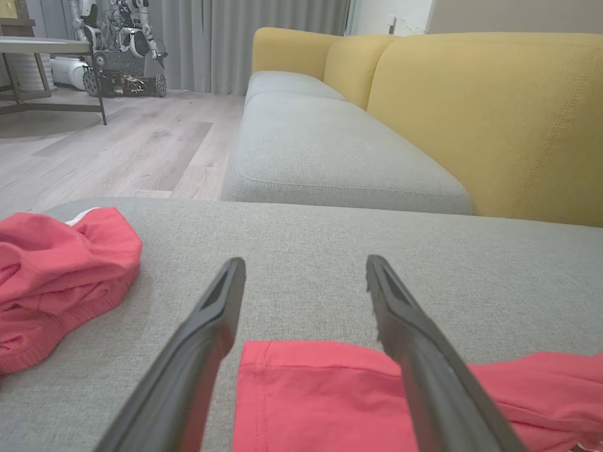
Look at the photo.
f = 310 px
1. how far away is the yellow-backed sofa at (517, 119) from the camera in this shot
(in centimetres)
64.7 centimeters
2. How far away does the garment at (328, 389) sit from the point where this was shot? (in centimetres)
18.1 centimeters
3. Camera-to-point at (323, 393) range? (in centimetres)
17.9 centimeters
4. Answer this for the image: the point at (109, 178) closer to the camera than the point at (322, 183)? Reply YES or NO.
NO
